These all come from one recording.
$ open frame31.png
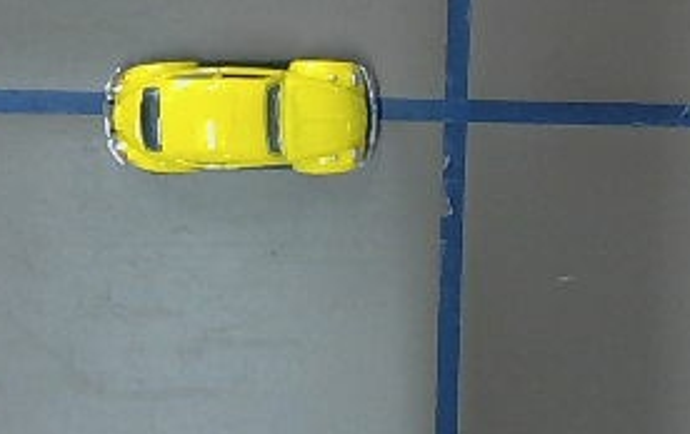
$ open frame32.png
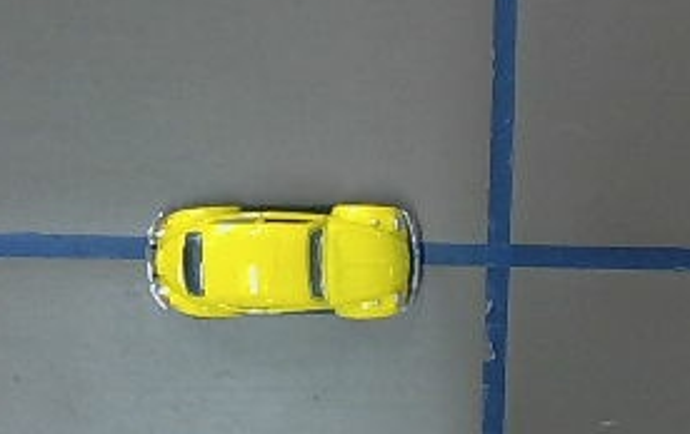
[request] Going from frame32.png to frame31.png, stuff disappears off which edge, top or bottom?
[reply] top
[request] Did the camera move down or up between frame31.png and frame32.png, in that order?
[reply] up
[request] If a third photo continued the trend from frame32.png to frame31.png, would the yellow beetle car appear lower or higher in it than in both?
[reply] higher
